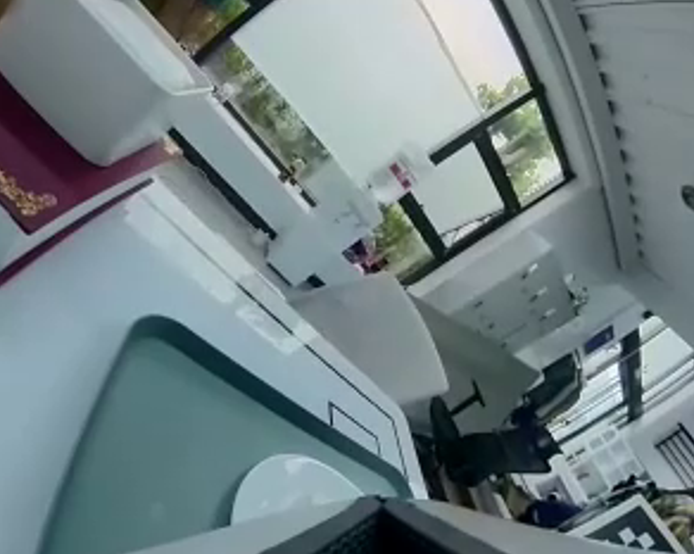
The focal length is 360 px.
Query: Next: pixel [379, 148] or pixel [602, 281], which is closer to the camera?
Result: pixel [379, 148]
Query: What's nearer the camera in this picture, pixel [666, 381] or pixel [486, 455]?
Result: pixel [486, 455]
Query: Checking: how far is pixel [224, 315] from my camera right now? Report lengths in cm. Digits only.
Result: 33
